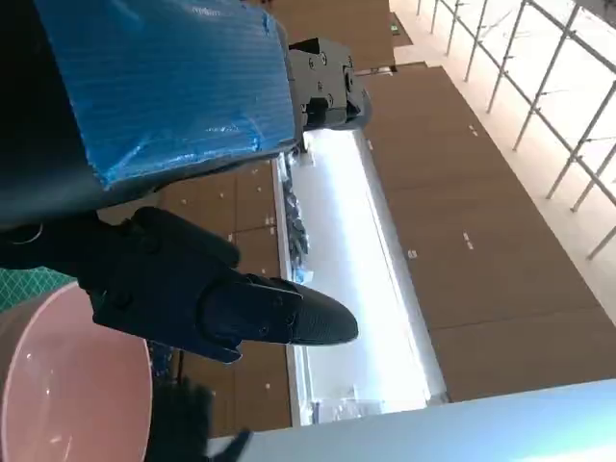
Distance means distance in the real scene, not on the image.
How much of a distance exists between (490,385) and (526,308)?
0.531 meters

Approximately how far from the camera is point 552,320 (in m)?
2.160

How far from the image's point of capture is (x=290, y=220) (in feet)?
9.834

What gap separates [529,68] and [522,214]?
1.870 meters

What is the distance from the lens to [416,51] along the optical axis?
438.5cm

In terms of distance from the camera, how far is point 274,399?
6.362 ft

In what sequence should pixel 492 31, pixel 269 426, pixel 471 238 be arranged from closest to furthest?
1. pixel 269 426
2. pixel 471 238
3. pixel 492 31

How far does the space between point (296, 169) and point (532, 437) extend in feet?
8.581

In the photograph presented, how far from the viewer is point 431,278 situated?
2456 mm

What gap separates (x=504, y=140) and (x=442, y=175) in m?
1.021

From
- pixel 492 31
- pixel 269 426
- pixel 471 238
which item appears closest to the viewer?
pixel 269 426

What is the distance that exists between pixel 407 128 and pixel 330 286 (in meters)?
1.573

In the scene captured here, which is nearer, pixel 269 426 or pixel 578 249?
pixel 269 426

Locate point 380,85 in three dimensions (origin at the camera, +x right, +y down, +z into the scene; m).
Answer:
(0.713, -1.430, 3.626)

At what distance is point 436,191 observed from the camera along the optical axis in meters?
2.843

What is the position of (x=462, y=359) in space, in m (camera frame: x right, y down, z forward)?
(0.885, 0.716, 2.134)

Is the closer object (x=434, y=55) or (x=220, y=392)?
(x=220, y=392)

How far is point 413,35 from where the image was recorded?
4575 mm

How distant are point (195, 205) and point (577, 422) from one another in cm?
242.5

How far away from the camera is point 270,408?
1.917 meters

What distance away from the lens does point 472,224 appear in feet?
8.602

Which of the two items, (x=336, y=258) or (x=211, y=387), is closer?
(x=211, y=387)

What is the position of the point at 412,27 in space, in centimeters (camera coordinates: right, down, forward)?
(131.9, -257.2, 467.3)
